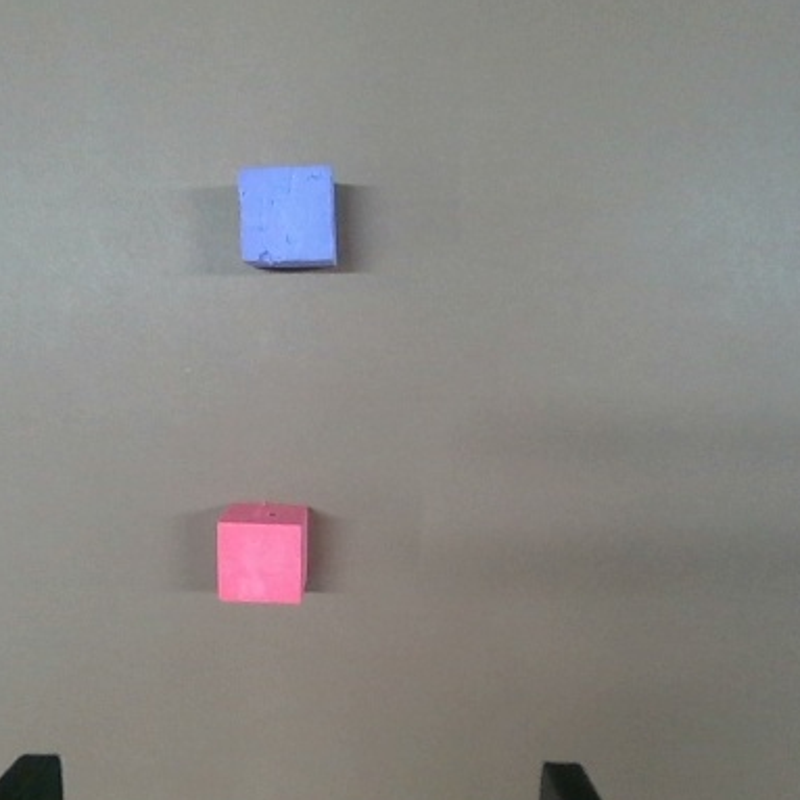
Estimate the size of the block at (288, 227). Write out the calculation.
Physical span ≈ 6.3 cm
Edges: (286, 168), (290, 269)
Apparent span = √((290 - 286)² + (269 - 168)²) = 101 px
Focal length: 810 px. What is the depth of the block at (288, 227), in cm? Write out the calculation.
Distance from the camera = focal length × physical span / apparent span = 810 × 6.3 / 101 = 50.5 cm
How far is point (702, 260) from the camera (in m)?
0.585
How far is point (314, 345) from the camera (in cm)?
60.2
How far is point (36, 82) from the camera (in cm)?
56.6
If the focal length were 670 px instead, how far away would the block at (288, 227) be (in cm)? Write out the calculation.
Distance from the camera = focal length × physical span / apparent span = 670 × 6.3 / 101 = 41.8 cm
